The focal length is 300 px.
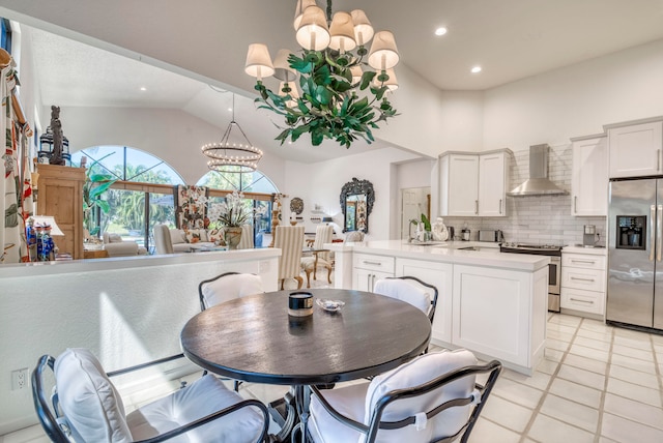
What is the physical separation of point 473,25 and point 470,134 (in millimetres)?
2132

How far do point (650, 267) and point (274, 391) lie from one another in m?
4.18

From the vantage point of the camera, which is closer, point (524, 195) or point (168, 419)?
point (168, 419)

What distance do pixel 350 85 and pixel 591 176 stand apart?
4241mm

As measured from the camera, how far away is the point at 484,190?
5.09 metres

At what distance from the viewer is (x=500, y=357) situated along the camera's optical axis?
8.20ft

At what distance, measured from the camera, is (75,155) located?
276 inches

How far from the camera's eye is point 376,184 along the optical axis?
7.45 metres

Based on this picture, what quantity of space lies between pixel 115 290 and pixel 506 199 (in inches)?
211

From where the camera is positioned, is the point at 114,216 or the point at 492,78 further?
the point at 114,216

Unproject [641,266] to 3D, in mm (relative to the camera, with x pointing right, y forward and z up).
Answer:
(3498, 3379, -508)

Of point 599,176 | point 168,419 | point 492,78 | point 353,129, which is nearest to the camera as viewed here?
point 168,419

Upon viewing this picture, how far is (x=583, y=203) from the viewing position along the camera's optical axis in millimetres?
4168

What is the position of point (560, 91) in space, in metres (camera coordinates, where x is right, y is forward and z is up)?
(3.55, 4.64, 2.01)

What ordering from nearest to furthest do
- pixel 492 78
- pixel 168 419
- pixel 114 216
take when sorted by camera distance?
1. pixel 168 419
2. pixel 492 78
3. pixel 114 216

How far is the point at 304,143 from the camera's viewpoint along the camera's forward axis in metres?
8.19

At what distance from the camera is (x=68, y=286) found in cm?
186

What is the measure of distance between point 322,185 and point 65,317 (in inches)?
301

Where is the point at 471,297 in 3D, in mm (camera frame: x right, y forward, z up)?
(1240, 2648, -673)

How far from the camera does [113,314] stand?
202cm

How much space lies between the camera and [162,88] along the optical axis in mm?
6836

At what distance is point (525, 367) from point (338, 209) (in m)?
6.50

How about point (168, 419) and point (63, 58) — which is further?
point (63, 58)
